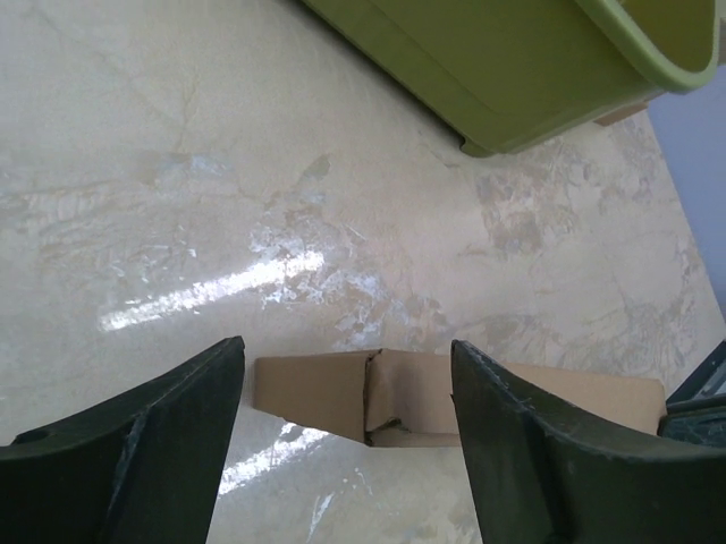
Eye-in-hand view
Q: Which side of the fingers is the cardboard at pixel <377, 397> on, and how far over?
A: Right: 1.1 centimetres.
